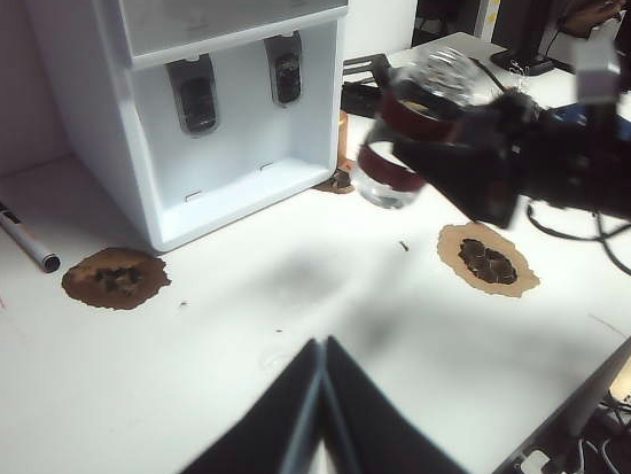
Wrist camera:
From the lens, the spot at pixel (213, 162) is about 0.602 m away.
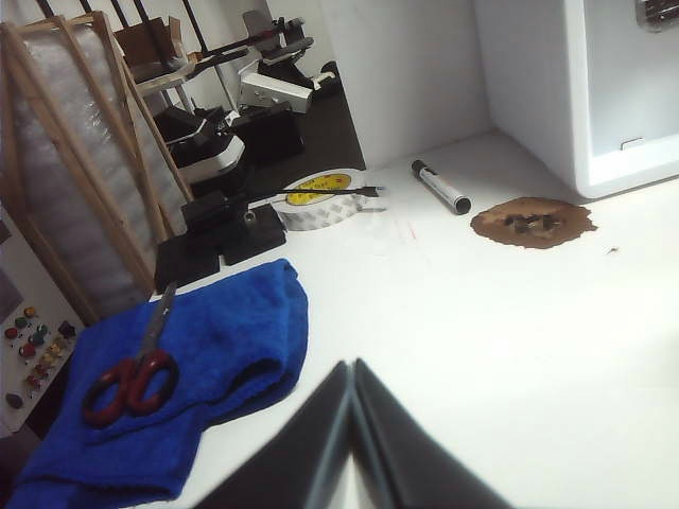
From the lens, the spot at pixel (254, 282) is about 0.448 m away.
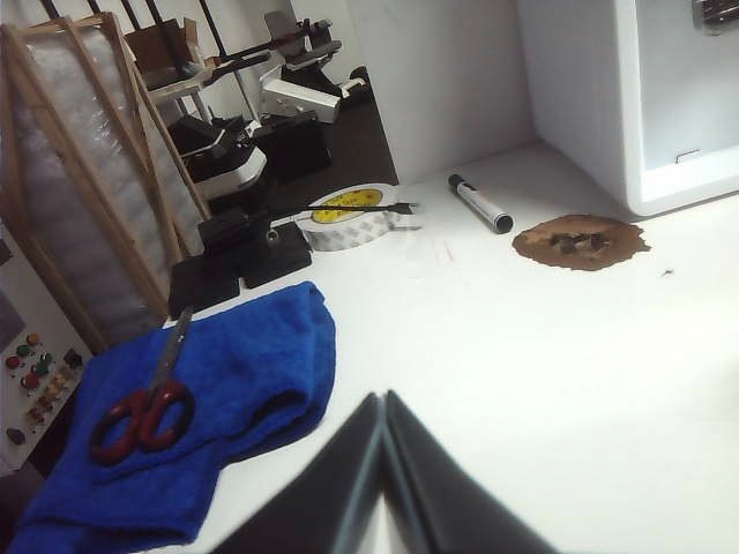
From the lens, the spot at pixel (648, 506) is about 0.244 m away.
